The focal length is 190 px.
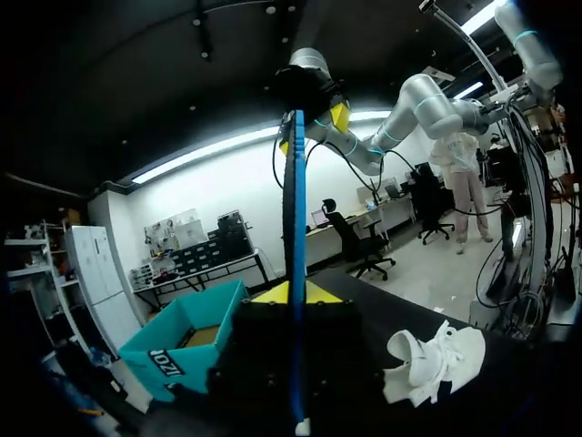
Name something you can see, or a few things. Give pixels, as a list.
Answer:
- sneaker [436, 360]
- insole [297, 201]

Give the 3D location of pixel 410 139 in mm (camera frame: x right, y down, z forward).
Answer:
(2679, -1720, 3594)

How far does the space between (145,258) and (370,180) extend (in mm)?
4472

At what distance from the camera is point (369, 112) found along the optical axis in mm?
3106

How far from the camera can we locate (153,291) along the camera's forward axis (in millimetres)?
2608

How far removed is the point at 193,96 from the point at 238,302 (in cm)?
313.2

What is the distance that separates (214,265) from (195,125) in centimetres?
232.5

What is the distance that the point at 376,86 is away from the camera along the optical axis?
3.26 m

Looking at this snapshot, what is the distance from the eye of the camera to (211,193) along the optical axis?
2.98 metres

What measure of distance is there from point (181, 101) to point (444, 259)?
4.26 m

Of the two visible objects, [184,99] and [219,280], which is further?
[219,280]

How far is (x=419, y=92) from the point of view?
344 mm

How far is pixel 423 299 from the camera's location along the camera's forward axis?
1.27m

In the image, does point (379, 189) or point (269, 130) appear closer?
point (269, 130)

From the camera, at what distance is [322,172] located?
3.26m

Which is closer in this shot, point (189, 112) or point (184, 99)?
point (184, 99)

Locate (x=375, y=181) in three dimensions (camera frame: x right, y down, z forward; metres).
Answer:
(1.521, -0.617, 3.360)

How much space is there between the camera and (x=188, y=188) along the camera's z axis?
2.94m
